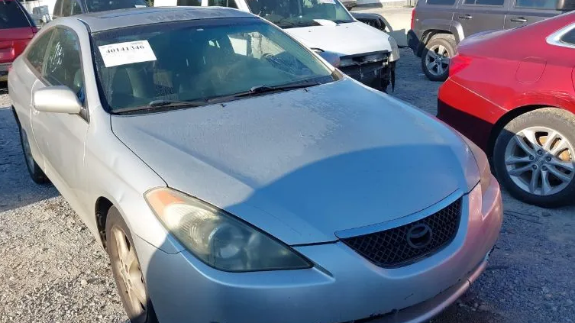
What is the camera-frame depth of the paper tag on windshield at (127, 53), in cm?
342.0
